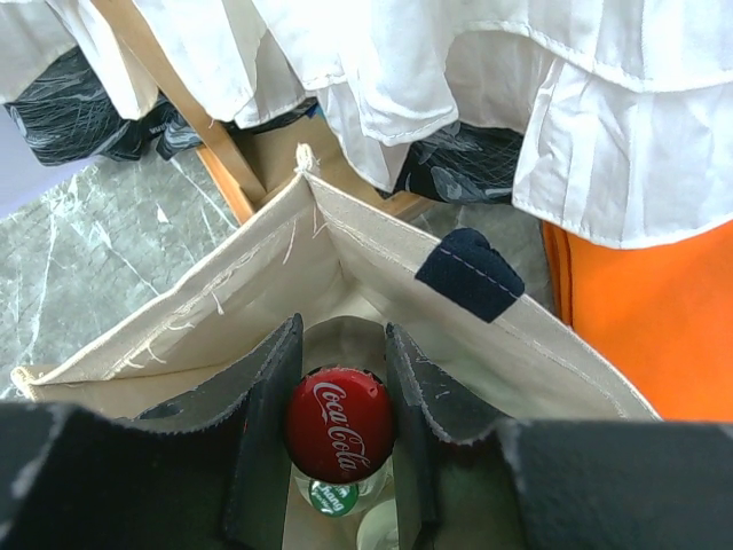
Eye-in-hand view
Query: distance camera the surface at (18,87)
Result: Around 10.8 inches
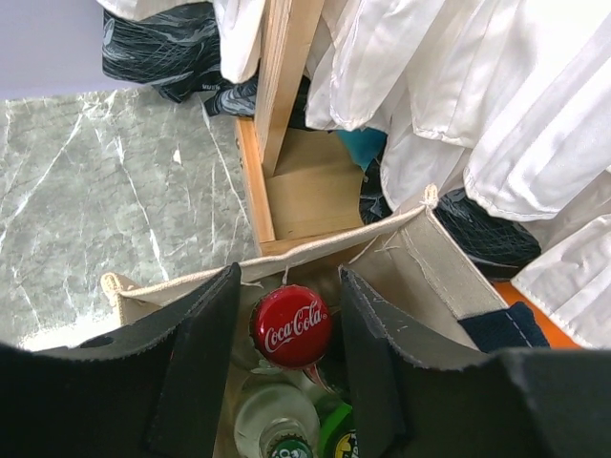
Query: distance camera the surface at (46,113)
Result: Around 15.6 inches
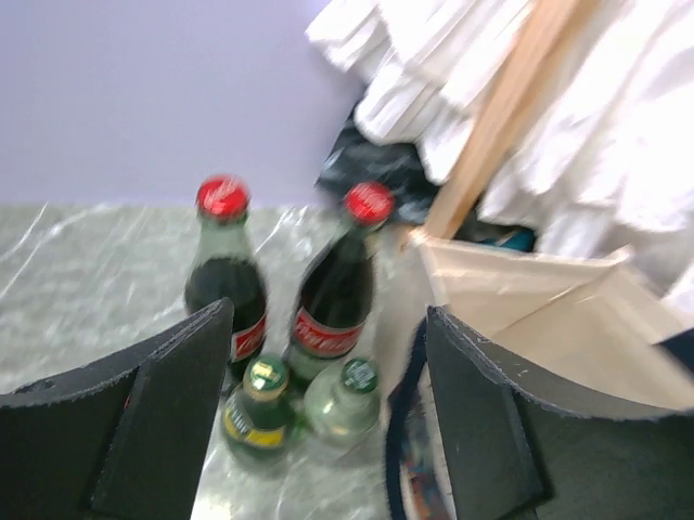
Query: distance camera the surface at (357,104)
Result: Around 19.9 inches
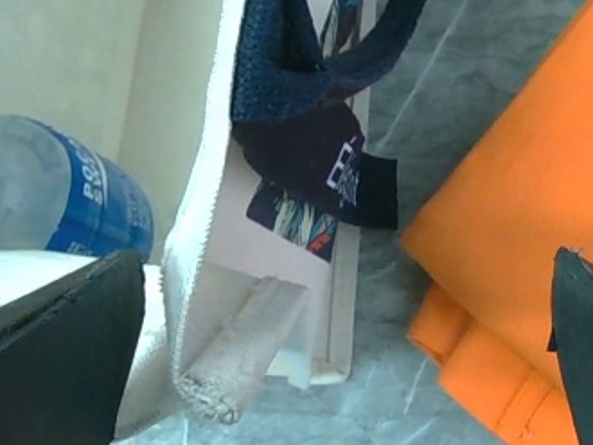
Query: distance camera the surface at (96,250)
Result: Around 9.9 inches
